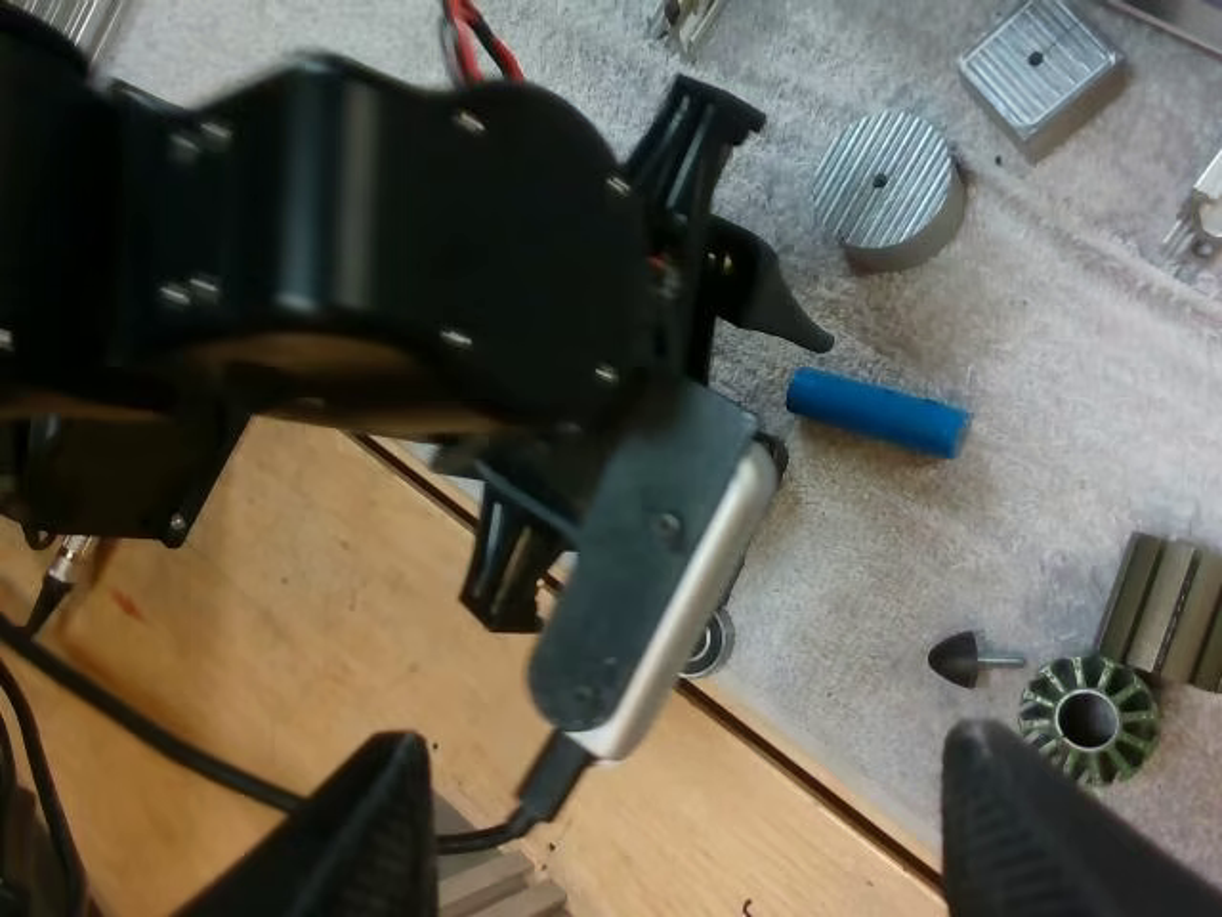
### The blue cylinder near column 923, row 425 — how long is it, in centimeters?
6.6 centimeters

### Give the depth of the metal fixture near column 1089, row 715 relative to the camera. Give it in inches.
14.2 inches

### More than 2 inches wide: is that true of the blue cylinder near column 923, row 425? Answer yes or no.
no

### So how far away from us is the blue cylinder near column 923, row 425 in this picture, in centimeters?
41.2 centimeters

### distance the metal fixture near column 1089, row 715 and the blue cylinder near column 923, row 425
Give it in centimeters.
11.1 centimeters

